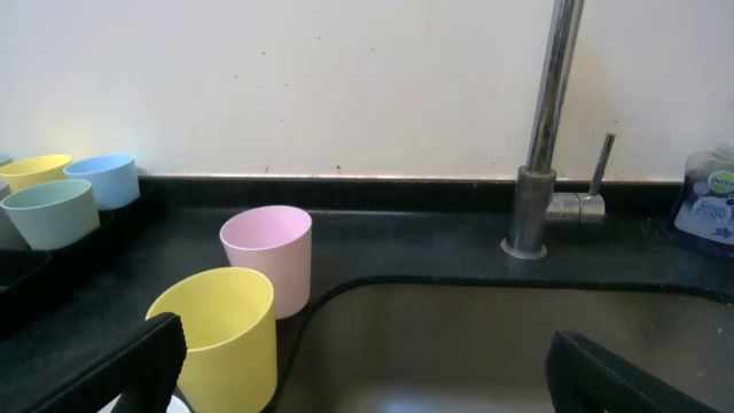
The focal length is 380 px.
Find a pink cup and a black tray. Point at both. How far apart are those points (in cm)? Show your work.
Pink cup: pixel (264, 234), depth: about 35.2 cm
Black tray: pixel (41, 274), depth: about 34.7 cm
Gap in the image plane: about 21.0 cm
Depth gap = 35.2 - 34.7 = 0.5 cm
Total distance = sqrt(gap in the image plane^2 + depth gap^2) = sqrt(21.0^2 + 0.5^2) = 21.0 cm
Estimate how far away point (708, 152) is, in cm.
45.0
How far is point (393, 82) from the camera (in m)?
0.447
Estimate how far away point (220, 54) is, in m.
0.451
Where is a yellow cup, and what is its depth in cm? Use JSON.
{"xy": [220, 299], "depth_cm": 26.9}
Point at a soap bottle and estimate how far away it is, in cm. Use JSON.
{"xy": [702, 218], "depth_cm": 41.4}
